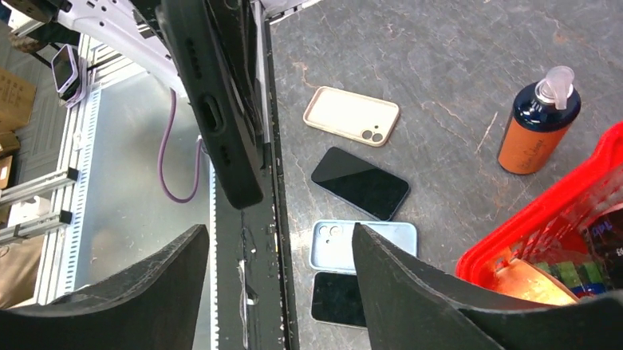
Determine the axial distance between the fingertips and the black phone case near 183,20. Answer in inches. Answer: 0.8 inches
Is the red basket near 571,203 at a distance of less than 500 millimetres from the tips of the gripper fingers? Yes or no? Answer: Yes
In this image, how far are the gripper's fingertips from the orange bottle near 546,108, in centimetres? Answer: 32.1 centimetres
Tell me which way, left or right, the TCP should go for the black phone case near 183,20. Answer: Left
